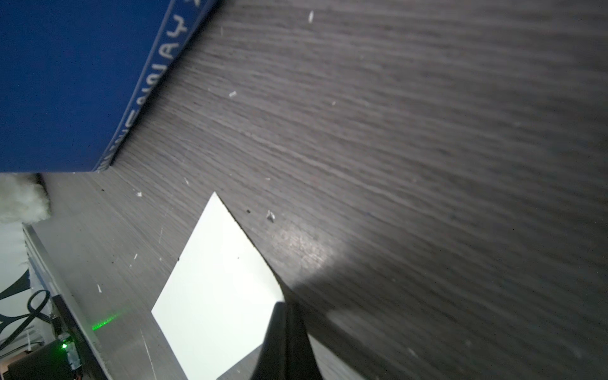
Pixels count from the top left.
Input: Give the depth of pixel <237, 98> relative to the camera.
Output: 9.0 centimeters.
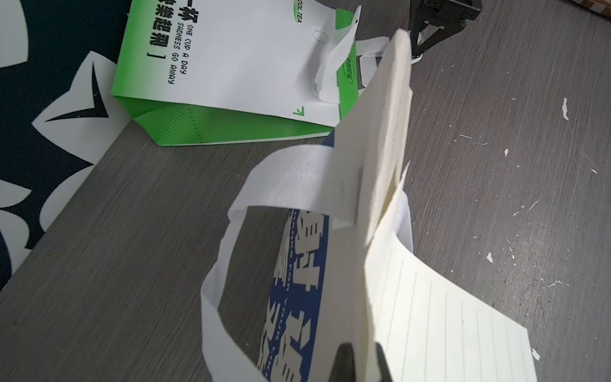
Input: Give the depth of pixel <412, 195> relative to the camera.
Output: 35.1 centimeters.
